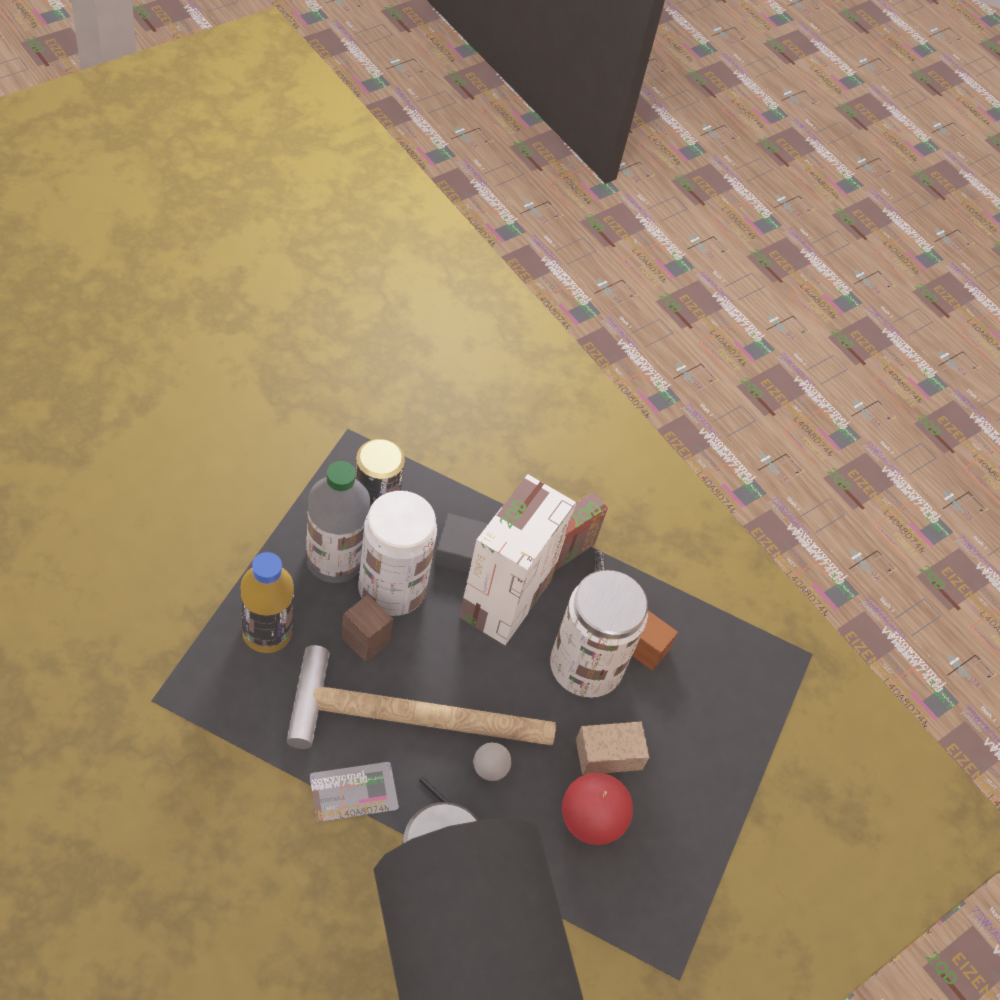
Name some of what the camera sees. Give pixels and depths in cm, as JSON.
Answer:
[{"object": "block", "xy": [458, 542], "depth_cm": 163.4}, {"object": "box", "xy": [612, 748], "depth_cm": 151.4}]

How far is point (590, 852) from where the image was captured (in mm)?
1484

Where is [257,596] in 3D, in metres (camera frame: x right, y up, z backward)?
(-0.251, -0.100, -1.474)

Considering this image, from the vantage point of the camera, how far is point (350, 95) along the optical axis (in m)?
2.080

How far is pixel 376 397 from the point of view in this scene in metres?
1.779

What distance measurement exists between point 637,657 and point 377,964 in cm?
45.0

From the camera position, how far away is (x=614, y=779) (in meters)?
1.471

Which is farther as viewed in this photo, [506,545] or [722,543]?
[722,543]

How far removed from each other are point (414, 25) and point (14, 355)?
1882 millimetres

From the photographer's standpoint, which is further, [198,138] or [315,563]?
[198,138]

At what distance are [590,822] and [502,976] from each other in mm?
633

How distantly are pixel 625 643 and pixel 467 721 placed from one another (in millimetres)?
192

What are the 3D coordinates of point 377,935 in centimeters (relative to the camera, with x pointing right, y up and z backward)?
(-12.1, -43.1, -140.8)

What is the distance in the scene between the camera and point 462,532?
1642 millimetres

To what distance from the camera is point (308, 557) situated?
63.42 inches

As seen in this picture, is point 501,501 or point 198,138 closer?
point 501,501

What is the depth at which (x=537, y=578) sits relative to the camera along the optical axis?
1.560 metres

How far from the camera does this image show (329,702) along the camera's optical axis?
1514mm
